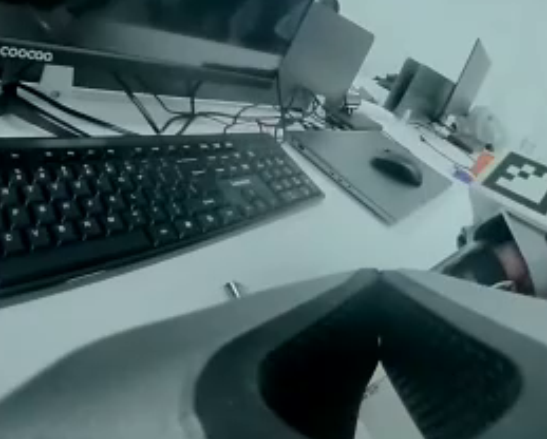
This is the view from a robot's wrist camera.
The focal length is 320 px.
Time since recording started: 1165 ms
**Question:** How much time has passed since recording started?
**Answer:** 1165 ms

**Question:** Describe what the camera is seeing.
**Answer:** A white desk holds a black keyboard, a dark mouse resting on a flat grey surface, and a monitor with cables behind it. Farther back there are laptop-like panels and some clutter, with a black-and-white square marker on the right. The gripper's dark jaws fill the bottom of the view.

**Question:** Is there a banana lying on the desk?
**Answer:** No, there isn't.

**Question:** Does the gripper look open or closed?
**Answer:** It looks nearly closed, tips together.

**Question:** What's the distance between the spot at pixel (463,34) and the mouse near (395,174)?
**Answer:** 1.87 m.

